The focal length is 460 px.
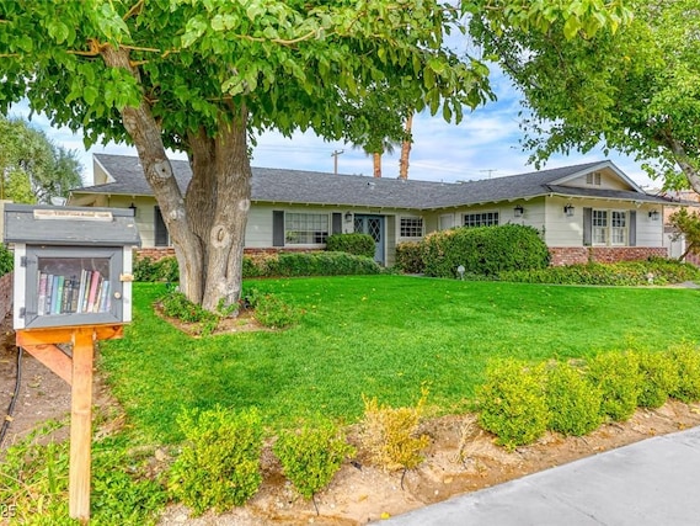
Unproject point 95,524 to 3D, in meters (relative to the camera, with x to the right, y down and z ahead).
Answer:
(-1.22, 1.25, 2.21)

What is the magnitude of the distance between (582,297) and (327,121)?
6.56 meters

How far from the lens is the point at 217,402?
12.4ft

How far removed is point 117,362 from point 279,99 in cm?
325

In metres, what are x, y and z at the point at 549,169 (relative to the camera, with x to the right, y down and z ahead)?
(7.80, -3.67, 18.38)

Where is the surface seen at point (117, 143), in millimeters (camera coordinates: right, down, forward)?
(-3415, -1752, 6748)

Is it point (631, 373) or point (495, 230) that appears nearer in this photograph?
point (631, 373)

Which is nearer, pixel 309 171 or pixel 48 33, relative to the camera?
pixel 48 33

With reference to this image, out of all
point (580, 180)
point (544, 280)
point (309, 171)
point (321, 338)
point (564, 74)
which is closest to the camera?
point (321, 338)

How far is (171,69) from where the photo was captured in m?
4.95

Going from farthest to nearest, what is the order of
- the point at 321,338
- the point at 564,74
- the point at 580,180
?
the point at 580,180 > the point at 564,74 > the point at 321,338

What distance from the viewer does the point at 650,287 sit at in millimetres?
12596

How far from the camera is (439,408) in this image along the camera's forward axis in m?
3.89

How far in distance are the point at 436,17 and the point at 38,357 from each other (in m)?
3.89

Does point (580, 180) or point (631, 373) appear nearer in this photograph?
point (631, 373)

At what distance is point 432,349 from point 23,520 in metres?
4.12

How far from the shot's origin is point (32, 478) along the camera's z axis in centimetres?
255

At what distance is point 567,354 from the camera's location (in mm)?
5589

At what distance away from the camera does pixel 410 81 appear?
15.3 ft

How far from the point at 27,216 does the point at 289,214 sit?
1413cm

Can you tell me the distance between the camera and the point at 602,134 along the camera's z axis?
1137 cm

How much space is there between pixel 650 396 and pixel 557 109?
5.87m

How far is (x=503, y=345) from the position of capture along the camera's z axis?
5.76 meters
